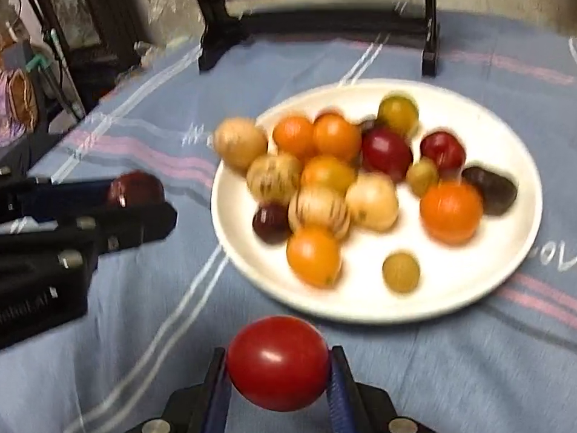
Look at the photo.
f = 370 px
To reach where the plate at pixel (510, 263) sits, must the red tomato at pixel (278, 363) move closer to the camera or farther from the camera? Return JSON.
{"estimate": "farther"}
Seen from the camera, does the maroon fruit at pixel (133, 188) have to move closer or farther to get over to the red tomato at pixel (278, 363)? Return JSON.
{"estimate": "closer"}
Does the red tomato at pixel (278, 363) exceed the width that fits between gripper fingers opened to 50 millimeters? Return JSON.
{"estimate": false}
